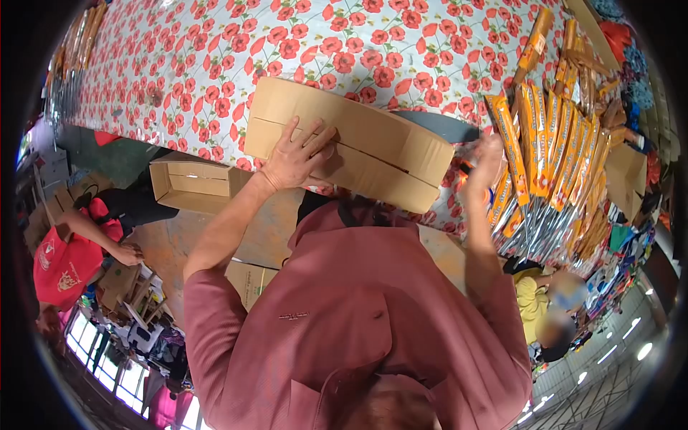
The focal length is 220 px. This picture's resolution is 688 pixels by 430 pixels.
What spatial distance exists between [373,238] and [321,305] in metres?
0.130

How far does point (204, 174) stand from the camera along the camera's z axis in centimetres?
76.2

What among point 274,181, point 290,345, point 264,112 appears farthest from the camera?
point 274,181

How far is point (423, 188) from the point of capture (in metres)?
0.450

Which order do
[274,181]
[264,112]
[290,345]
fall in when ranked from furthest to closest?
[274,181], [264,112], [290,345]

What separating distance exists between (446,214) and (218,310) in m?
0.622

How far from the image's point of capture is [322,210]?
21.00 inches

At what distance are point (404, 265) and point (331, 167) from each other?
24.1 cm

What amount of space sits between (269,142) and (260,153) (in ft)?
0.101

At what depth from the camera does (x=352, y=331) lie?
0.676 ft

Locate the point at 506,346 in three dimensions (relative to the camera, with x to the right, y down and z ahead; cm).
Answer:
(17.8, 15.6, 17.0)

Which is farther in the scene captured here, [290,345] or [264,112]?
[264,112]

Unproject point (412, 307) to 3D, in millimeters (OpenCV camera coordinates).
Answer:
(71, 112, 233)

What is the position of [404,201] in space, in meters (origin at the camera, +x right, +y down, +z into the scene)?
(0.113, -0.021, 0.467)

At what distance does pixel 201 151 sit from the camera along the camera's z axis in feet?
1.620

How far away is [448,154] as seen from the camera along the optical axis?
1.380ft

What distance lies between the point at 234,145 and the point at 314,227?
0.304 meters

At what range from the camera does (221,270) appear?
29.6cm

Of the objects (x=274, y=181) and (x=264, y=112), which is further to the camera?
(x=274, y=181)

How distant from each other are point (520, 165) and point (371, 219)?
441 millimetres

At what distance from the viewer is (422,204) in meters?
0.469

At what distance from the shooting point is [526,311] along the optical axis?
2.564 ft
